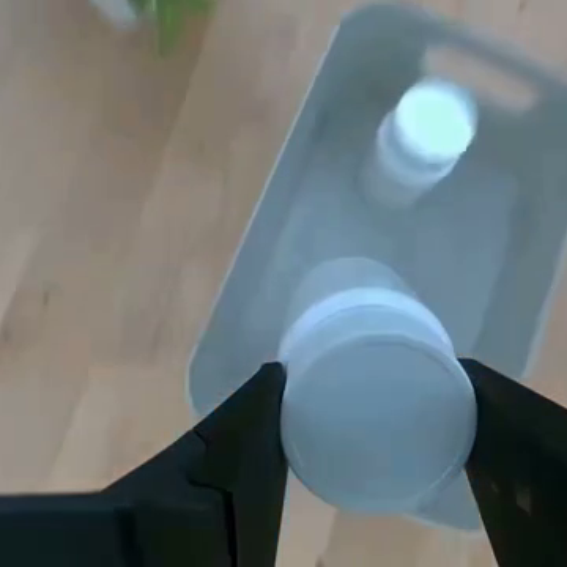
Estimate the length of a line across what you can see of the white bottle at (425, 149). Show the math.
Real span ≈ 3.6 cm
Opposite edges: (383, 120), (452, 167)
Apparent span = √((452 − 383)² + (167 − 120)²) = 83 px
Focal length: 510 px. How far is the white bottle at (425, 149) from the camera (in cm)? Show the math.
Depth = focal length × real span ÷ apparent span = 510 × 3.6 ÷ 83 = 22.1 cm
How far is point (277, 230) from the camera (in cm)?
27.3
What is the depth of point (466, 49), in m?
0.226
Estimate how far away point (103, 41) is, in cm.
27.8
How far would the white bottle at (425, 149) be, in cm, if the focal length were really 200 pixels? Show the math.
Depth = focal length × real span ÷ apparent span = 200 × 3.6 ÷ 83 = 8.7 cm
